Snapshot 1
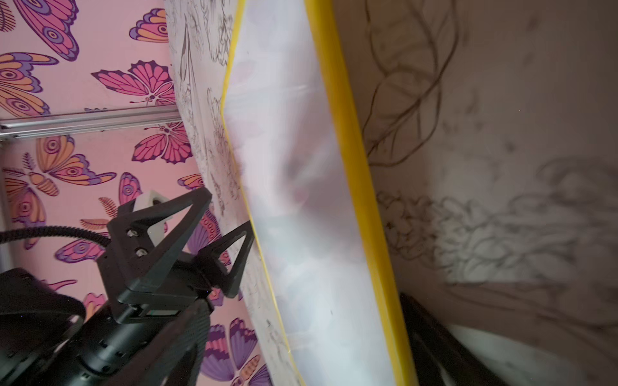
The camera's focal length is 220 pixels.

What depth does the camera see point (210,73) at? The camera is 25.7 cm from point (210,73).
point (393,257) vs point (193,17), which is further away point (193,17)
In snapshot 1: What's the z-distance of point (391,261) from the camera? It's about 9.7 cm away.
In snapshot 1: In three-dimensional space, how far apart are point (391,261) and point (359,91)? I'd say 6.9 cm.
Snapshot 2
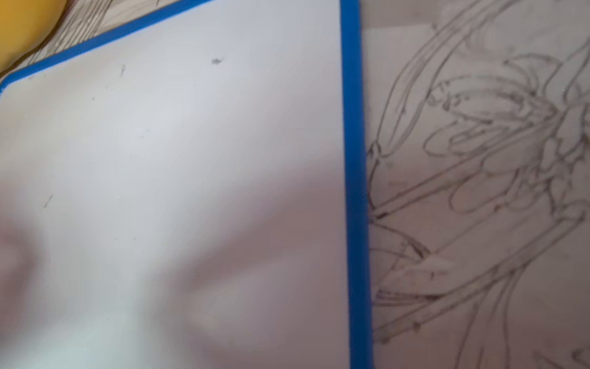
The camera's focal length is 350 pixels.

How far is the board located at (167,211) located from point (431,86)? Close to 9.8 cm.
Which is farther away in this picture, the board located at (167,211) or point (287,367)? The board located at (167,211).
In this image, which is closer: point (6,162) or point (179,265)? Point (179,265).
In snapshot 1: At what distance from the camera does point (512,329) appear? It's about 6.4 cm away.
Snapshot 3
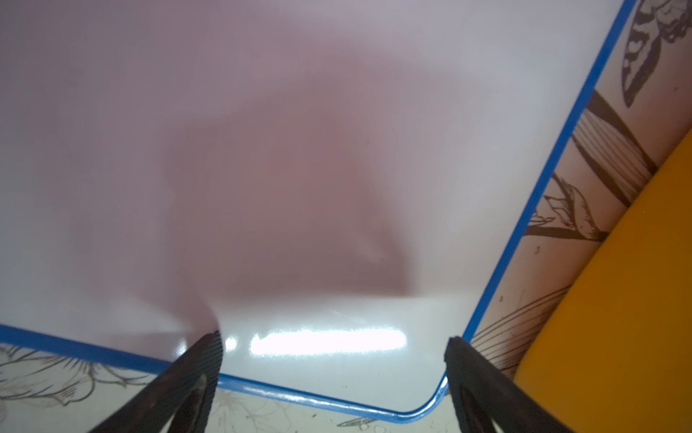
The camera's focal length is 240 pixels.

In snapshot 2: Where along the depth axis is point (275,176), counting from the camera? 12.7 cm, roughly.
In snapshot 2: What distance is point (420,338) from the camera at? That's 10.4 cm.
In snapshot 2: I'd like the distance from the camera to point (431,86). Looks like 11.9 cm.
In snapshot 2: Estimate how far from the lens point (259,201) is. Roughly 12.6 cm from the viewpoint.
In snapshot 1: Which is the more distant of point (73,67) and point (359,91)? Point (73,67) is the farther one.
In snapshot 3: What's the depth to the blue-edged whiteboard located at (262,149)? 9.0 cm, roughly.
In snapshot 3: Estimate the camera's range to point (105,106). Point (105,106) sits about 7.7 cm away.
